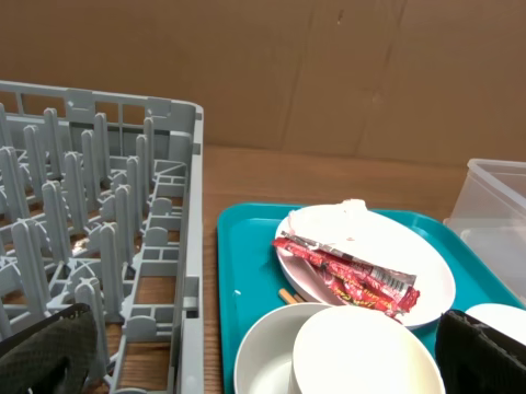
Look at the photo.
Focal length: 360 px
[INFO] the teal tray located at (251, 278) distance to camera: 13.6 inches
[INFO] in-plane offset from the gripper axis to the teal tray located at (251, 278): 0.6 inches to the left; 5.9 inches down
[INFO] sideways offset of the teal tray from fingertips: 0.6 inches to the left
